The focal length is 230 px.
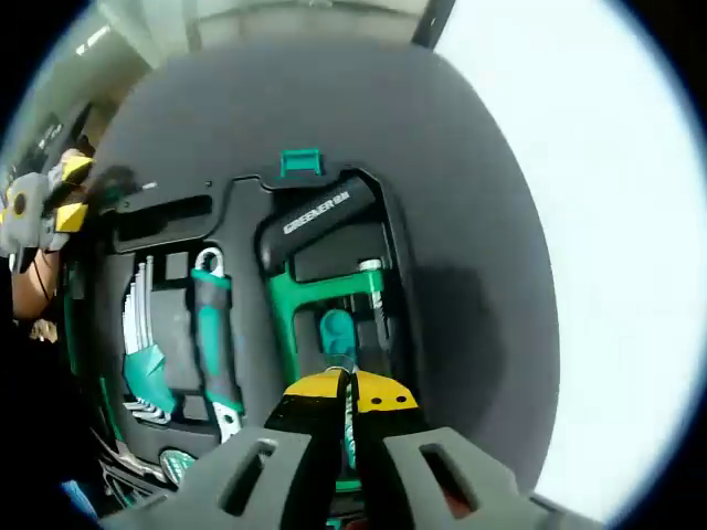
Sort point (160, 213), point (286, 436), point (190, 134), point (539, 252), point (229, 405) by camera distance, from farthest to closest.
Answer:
point (539, 252) > point (190, 134) > point (160, 213) > point (229, 405) > point (286, 436)

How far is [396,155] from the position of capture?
221mm

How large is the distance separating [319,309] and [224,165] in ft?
0.552

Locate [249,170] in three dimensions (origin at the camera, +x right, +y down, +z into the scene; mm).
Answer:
(-94, -88, 192)

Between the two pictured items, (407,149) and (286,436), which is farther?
(407,149)

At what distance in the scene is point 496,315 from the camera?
18.8cm

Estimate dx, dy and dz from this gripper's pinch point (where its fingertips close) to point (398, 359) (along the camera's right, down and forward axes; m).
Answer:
(0.020, 0.006, 0.013)

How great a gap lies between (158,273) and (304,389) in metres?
0.139

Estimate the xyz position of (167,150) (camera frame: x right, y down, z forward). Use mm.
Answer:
(-210, -132, 183)

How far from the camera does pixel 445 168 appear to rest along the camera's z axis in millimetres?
229

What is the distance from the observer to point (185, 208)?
143 mm

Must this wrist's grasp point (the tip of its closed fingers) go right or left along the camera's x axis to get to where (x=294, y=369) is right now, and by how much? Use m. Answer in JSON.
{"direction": "left", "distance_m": 0.045}

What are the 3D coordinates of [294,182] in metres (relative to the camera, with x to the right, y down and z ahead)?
(-0.040, -0.059, 0.158)

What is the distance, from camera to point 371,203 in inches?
6.52

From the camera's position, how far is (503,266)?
0.206 meters

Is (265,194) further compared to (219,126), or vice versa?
(219,126)

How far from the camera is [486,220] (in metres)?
0.218

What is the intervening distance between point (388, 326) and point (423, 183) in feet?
0.483

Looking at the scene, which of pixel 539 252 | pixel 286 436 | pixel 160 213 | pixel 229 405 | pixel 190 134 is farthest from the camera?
pixel 539 252

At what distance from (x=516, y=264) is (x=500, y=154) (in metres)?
0.179

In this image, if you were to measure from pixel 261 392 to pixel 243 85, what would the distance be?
34.7 cm

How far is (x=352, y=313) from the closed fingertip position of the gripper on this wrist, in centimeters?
3.3

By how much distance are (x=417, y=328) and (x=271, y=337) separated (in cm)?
9.4

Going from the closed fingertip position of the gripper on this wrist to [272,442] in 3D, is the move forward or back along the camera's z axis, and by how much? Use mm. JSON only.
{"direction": "back", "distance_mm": 80}

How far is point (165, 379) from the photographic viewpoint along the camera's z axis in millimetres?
110

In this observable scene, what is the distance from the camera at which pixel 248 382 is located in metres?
0.122

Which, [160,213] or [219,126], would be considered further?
[219,126]
